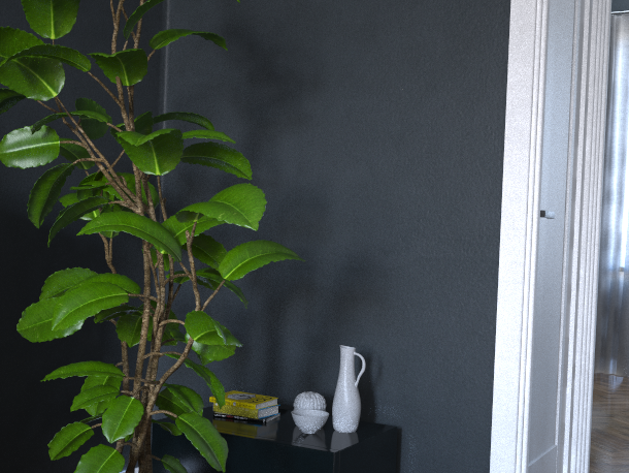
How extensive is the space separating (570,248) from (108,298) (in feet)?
6.95

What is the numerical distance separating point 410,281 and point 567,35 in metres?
1.16

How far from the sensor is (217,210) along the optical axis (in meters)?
1.81

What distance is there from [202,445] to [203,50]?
6.00 ft

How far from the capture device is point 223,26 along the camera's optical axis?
3.41 meters

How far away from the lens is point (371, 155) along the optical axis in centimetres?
312

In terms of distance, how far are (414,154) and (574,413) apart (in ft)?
4.46

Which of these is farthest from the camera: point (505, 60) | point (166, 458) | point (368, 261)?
point (368, 261)

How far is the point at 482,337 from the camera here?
2.93m

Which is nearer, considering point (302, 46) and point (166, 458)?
point (166, 458)

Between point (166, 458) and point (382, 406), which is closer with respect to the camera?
point (166, 458)

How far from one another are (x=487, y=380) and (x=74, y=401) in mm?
1362

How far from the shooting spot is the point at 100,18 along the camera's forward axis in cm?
321

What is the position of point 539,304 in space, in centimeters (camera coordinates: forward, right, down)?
(325, 79, 24)

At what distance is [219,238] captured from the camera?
11.2 feet

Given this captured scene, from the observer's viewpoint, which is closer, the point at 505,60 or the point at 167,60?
the point at 505,60

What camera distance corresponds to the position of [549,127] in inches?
129

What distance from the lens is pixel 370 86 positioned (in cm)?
313

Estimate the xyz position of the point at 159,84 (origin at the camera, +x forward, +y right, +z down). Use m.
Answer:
(3.52, -0.60, -0.59)

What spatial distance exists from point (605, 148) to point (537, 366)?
14.2ft

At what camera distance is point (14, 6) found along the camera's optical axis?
2.86 metres

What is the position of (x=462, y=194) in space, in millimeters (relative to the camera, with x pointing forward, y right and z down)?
(2967, 475, -134)

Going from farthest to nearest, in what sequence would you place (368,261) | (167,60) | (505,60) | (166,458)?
(167,60) > (368,261) > (505,60) > (166,458)
